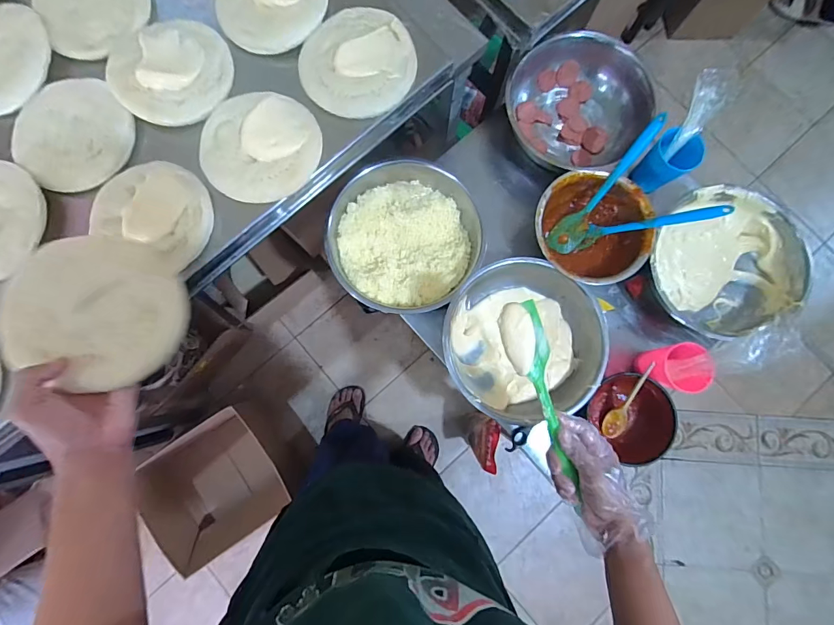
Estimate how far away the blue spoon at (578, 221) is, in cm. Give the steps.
Edge pixels: (666, 117), (548, 248)
Physical size across the line of sight ~ 30.4 cm
Size in pixels = sqrt((666 - 548)**2 + (248 - 117)**2) = 176 px
Focal length ~ 400 px
Depth = focal length * physical size / size in pixels = 400 * 30.4 / 176 = 69.1 cm
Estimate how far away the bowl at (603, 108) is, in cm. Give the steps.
Edge pixels: (505, 101), (656, 101)
Physical size across the line of sight ~ 27.3 cm
Size in pixels = 656 - 505 = 151 px
Depth = focal length * physical size / size in pixels = 400 * 27.3 / 151 = 72.3 cm
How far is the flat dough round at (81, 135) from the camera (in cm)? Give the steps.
Edge pixels: (11, 135), (136, 135)
Physical size across the line of sight ~ 15.7 cm
Size in pixels = 136 - 11 = 125 px
Depth = focal length * physical size / size in pixels = 400 * 15.7 / 125 = 50.2 cm
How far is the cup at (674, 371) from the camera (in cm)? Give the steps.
Edge pixels: (633, 367), (715, 367)
Physical size across the line of sight ~ 13.3 cm
Size in pixels = 715 - 633 = 82 px
Depth = focal length * physical size / size in pixels = 400 * 13.3 / 82 = 64.9 cm
